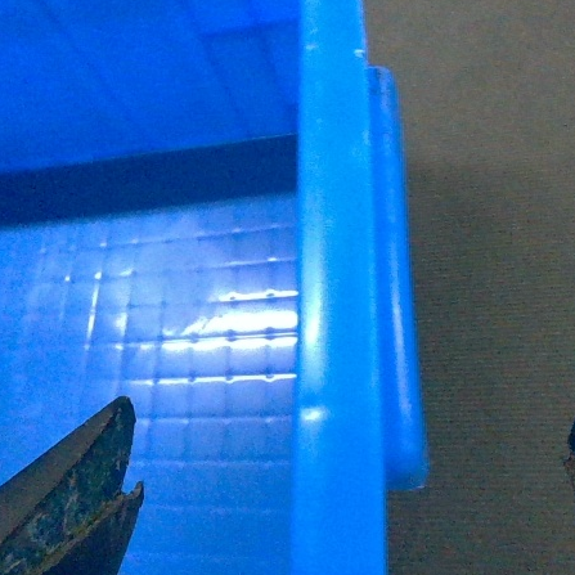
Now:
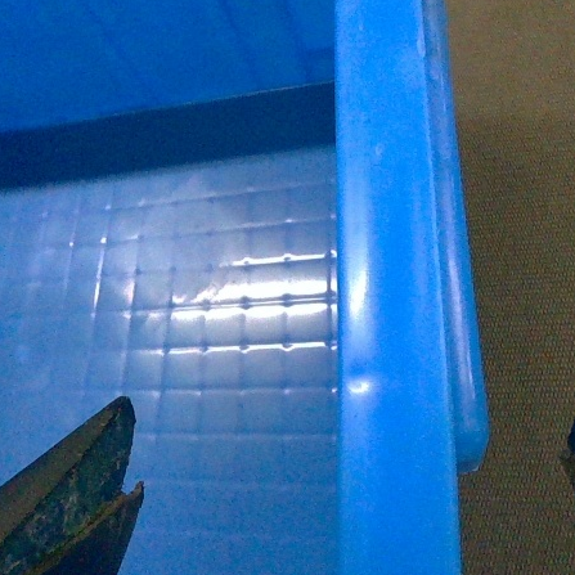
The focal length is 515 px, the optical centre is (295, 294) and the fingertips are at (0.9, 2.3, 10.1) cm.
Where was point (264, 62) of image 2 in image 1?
[252, 113]
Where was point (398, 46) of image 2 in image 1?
[347, 136]
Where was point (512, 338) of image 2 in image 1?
[477, 370]
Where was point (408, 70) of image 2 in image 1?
[356, 157]
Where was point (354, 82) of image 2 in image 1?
[312, 164]
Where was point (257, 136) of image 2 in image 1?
[245, 181]
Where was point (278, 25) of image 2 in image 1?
[264, 81]
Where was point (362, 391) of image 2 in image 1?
[312, 419]
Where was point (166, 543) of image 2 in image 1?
[153, 566]
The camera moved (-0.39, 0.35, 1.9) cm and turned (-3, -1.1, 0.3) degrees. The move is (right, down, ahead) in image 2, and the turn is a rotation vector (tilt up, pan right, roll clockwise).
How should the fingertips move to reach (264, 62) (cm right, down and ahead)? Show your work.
Match in image 1: (252, 113)
Lens distortion: small
Without the rotation = (252, 113) rotated by (3, 1.1, -0.3) degrees = (260, 83)
Disparity in y = 83 − 62 = 21 px
Pixels from centre = 83 − 294 = -211 px
Depth = (focal length × move down − pixels from centre × move ahead) ÷ disparity = (515 × 0.35 − (-211) × 1.9) ÷ 21 = (180.25 − (-400.9)) ÷ 21 = 581.15 ÷ 21 = 27.7 cm
Right of the camera = (x − centre x) × depth ÷ focal length = (264 − 295) × 27.7 ÷ 515 = -1.7 cm
Down from the camera = (y − centre y) × depth ÷ focal length = (62 − 294) × 27.7 ÷ 515 = -12.5 cm
Offset = (right, down, depth) − fingertips = (-1.7, -12.5, 27.7) − (0.9, 2.3, 10.1) = (-2.6, -14.8, 17.6) cm
Would the fingertips close on that exact spot? no
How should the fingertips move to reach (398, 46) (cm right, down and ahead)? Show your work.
Match in image 1: (347, 136)
Lens distortion: small
Without the rotation = (347, 136) rotated by (3, 1.1, -0.3) degrees = (357, 105)
Disparity in y = 105 − 46 = 59 px
Pixels from centre = 105 − 294 = -189 px
Depth = (focal length × move down − pixels from centre × move ahead) ÷ disparity = (515 × 0.35 − (-189) × 1.9) ÷ 59 = (180.25 − (-359.1)) ÷ 59 = 539.35 ÷ 59 = 9.1 cm
Right of the camera = (x − centre x) × depth ÷ focal length = (398 − 295) × 9.1 ÷ 515 = 1.8 cm
Down from the camera = (y − centre y) × depth ÷ focal length = (46 − 294) × 9.1 ÷ 515 = -4.4 cm
Offset = (right, down, depth) − fingertips = (1.8, -4.4, 9.1) − (0.9, 2.3, 10.1) = (0.9, -6.7, -1.0) cm
Would the fingertips close on that exact spot? no
